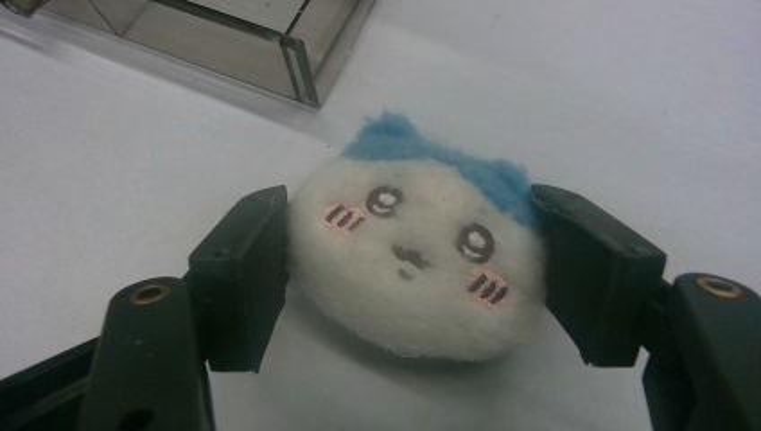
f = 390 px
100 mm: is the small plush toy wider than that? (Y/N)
N
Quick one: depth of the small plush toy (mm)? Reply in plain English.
The distance between the lens and the small plush toy is 72 mm.
